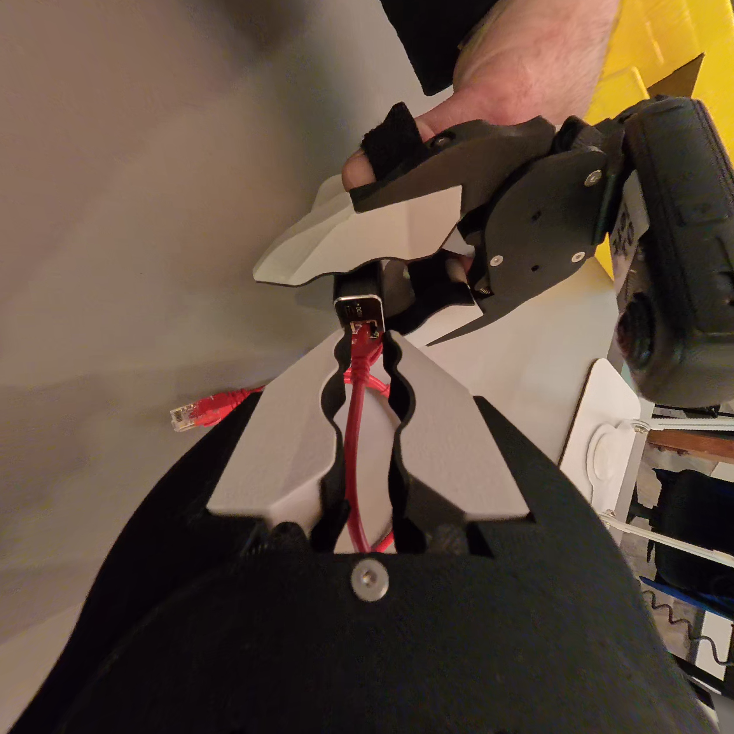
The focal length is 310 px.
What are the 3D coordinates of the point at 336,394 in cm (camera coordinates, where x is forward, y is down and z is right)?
(10.3, 0.9, -1.0)

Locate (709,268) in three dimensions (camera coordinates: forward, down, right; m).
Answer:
(0.085, -0.027, 0.093)

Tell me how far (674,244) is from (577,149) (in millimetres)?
48

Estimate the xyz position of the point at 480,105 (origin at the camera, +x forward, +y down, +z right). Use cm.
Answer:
(12.5, -10.5, 4.5)

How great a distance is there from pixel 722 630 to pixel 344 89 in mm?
4694

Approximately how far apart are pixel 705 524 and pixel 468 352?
74.68 inches

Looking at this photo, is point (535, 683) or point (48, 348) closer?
point (535, 683)

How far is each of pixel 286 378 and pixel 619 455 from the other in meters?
0.524

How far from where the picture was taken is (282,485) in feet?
0.224

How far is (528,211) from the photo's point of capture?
0.408 ft

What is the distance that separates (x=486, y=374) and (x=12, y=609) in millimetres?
342

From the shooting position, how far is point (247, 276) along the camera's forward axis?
0.634ft

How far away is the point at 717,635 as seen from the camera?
9.082 feet

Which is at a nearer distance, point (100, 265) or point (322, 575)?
point (322, 575)

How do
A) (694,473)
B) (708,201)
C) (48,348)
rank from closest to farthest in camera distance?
(708,201) < (48,348) < (694,473)

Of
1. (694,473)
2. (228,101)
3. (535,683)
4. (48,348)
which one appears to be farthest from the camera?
(694,473)

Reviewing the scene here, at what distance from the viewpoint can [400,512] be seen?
25.2 cm

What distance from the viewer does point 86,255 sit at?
0.510ft

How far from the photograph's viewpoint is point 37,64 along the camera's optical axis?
0.143m

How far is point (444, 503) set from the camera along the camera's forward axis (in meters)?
0.065

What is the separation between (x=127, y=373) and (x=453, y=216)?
17.9 cm

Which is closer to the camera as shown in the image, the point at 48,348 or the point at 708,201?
the point at 708,201

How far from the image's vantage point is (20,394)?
14.7 centimetres
